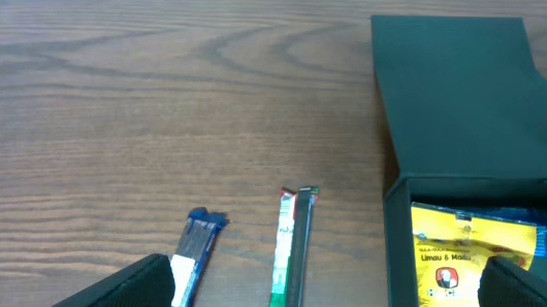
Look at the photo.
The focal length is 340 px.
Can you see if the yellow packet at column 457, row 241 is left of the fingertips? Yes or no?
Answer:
no
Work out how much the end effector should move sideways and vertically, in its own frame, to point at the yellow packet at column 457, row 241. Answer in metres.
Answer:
0.121 to the right and 0.130 down
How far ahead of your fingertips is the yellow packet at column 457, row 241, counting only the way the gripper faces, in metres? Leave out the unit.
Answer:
0.166
